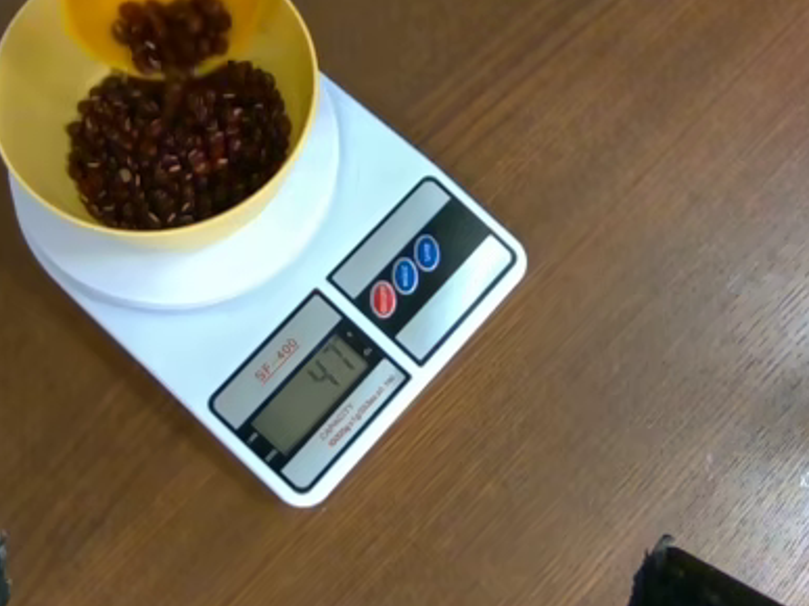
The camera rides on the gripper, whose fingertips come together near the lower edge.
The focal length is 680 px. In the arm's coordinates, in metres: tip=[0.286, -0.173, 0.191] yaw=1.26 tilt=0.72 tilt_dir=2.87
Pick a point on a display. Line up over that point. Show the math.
Display: at (331, 370)
Spot straight below the gripper: (338, 541)
Gap right in the image: about -0.003 m
Gap up in the image: about 0.069 m
Image right, in the arm's axes = (cos(yaw), sin(yaw)) = (cos(1.26), sin(1.26)) = (0.306, 0.952)
Image up, in the arm's axes = (-sin(yaw), cos(yaw)) = (-0.952, 0.306)
Move = gap right * image right + gap up * image up = -0.003 * (0.306, 0.952) + 0.069 * (-0.952, 0.306) = (-0.067, 0.018) m
New position = tip + move = (0.286, -0.173) + (-0.067, 0.018) = (0.219, -0.155) m
Distance to move = sqrt((-0.067)^2 + 0.018^2) = 0.069 m
Lined up already (within 0.02 m)? 0.069 >= 0.02, so no
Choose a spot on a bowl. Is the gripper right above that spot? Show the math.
Bowl: at (47, 72)
Spot straight below the gripper: (338, 541)
Gap right in the image: about -0.116 m
Gap up in the image: about 0.178 m
Image right, in the arm's axes = (cos(yaw), sin(yaw)) = (cos(1.26), sin(1.26)) = (0.306, 0.952)
Image up, in the arm's axes = (-sin(yaw), cos(yaw)) = (-0.952, 0.306)
Move = gap right * image right + gap up * image up = -0.116 * (0.306, 0.952) + 0.178 * (-0.952, 0.306) = (-0.205, -0.056) m
New position = tip + move = (0.286, -0.173) + (-0.205, -0.056) = (0.081, -0.229) m
Distance to move = sqrt((-0.205)^2 + (-0.056)^2) = 0.213 m
Lined up (within 0.02 m)? 0.213 >= 0.02, so no
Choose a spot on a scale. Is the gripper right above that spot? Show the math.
Scale: at (297, 324)
Spot straight below the gripper: (338, 541)
Gap right in the image: about -0.018 m
Gap up in the image: about 0.088 m
Image right, in the arm's axes = (cos(yaw), sin(yaw)) = (cos(1.26), sin(1.26)) = (0.306, 0.952)
Image up, in the arm's axes = (-sin(yaw), cos(yaw)) = (-0.952, 0.306)
Move = gap right * image right + gap up * image up = -0.018 * (0.306, 0.952) + 0.088 * (-0.952, 0.306) = (-0.089, 0.010) m
New position = tip + move = (0.286, -0.173) + (-0.089, 0.010) = (0.197, -0.163) m
Distance to move = sqrt((-0.089)^2 + 0.010^2) = 0.090 m
Lined up (within 0.02 m)? 0.090 >= 0.02, so no
